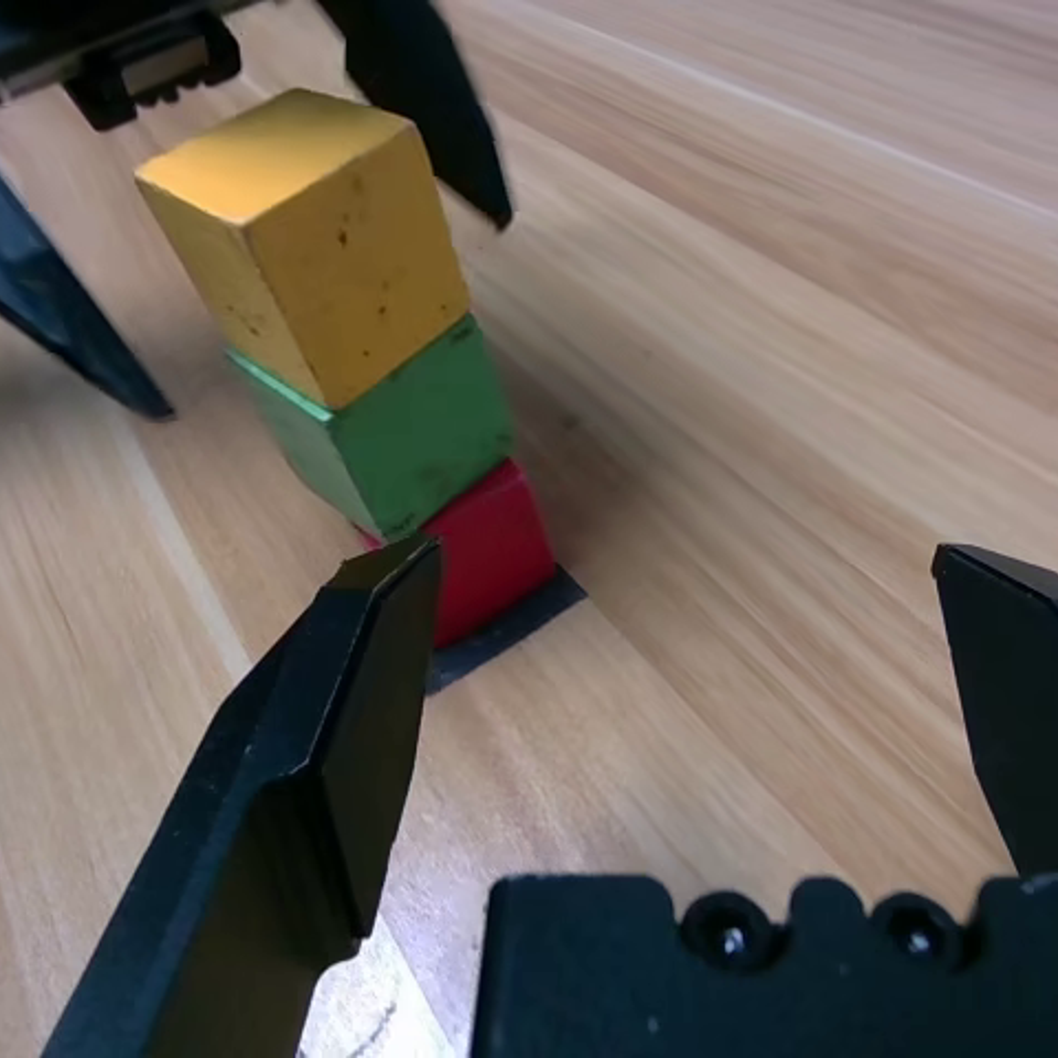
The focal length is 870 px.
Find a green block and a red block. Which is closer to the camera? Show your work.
Green block: at (424, 435), depth: about 18.1 cm
Red block: at (499, 560), depth: about 20.8 cm
Comparison: 18.1 < 20.8
Closer: green block
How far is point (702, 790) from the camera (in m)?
0.18
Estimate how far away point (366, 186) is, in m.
0.15
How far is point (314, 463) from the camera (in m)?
0.19
